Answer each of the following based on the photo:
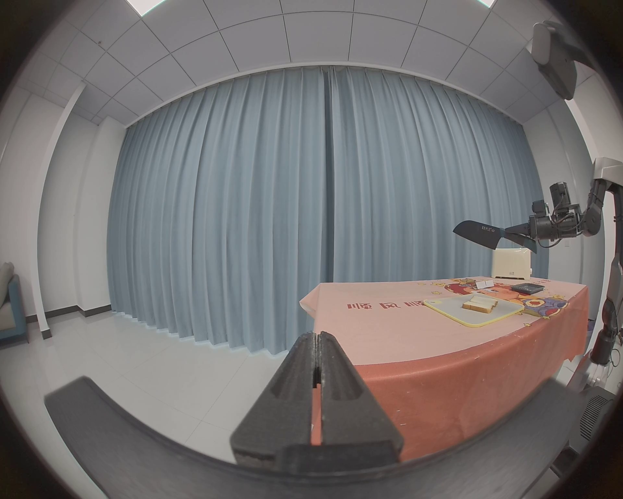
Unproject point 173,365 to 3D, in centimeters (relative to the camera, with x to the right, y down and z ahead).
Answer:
(-105.9, 90.9, 90.3)

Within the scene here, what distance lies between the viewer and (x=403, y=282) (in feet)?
2.319

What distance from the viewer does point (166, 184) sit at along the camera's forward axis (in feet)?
4.300

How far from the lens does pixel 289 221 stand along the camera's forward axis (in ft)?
4.133

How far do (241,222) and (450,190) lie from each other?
1.794m

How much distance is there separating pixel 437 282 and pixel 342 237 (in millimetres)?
698

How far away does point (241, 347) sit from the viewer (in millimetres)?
1344

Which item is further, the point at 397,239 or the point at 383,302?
the point at 397,239

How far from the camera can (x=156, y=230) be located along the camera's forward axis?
1.316 metres

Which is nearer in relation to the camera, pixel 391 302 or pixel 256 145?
pixel 391 302

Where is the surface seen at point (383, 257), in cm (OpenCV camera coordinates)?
(55.2, 7.0, 123.1)

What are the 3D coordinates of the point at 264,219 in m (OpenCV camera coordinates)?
(-0.362, -0.228, 1.288)

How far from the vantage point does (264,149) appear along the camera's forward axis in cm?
128.1

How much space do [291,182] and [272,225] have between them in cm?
36.2

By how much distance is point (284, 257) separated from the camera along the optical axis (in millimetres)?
1269

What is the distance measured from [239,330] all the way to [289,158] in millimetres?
1534

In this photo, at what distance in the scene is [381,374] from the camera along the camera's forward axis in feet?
0.552

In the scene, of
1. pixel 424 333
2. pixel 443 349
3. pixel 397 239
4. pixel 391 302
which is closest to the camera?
pixel 443 349

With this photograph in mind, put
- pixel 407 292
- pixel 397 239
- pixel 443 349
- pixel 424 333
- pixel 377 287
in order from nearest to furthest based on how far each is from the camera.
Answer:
pixel 443 349, pixel 424 333, pixel 407 292, pixel 377 287, pixel 397 239

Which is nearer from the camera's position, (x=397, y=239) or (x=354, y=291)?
(x=354, y=291)

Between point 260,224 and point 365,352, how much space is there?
1.231 meters

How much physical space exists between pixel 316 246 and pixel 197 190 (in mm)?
1178

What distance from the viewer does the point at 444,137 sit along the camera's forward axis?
1.161 m
